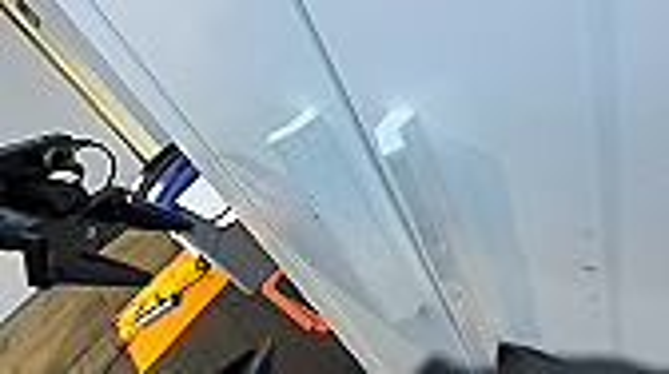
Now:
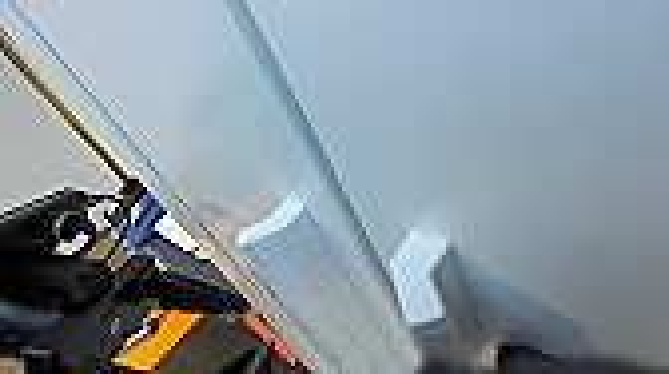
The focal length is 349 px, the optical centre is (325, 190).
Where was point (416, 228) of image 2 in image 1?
[394, 109]
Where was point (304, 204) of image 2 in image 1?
[318, 112]
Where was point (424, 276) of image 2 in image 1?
[395, 131]
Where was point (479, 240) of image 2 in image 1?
[430, 104]
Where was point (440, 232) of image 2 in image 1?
[407, 106]
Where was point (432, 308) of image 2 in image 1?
[397, 143]
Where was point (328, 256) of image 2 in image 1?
[335, 153]
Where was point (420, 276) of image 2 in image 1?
[392, 131]
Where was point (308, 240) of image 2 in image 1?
[320, 139]
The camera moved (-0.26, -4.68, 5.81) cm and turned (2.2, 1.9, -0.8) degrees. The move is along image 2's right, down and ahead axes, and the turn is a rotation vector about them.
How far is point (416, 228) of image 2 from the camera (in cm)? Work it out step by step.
In image 1: (394, 109)
Lens distortion: small
With the camera's turn undone = (394, 109) rotated by (-2.2, -1.9, 0.8) degrees = (383, 124)
Parallax in y = 124 - 228 = -104 px
Pixels from centre = 124 - 190 = -66 px
Depth = (focal length × move down - pixels from centre × move ahead) / parallax = (349 × (-4.68) - (-66) × 5.81) / (-104) = (-1633.32 - (-383.46)) / (-104) = -1249.86 / (-104) = 12.0 cm
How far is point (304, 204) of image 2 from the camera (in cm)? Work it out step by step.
In image 1: (318, 112)
Lens distortion: small
With the camera's turn undone = (318, 112) rotated by (-2.2, -1.9, 0.8) degrees = (307, 126)
Parallax in y = 126 - 204 = -78 px
Pixels from centre = 126 - 190 = -64 px
Depth = (focal length × move down - pixels from centre × move ahead) / parallax = (349 × (-4.68) - (-64) × 5.81) / (-78) = (-1633.32 - (-371.84)) / (-78) = -1261.48 / (-78) = 16.2 cm
